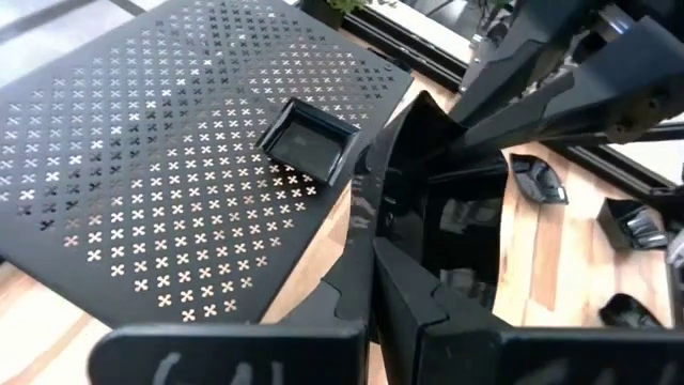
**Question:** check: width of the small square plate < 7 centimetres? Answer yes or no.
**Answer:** Yes.

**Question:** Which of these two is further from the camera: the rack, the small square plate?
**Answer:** The small square plate.

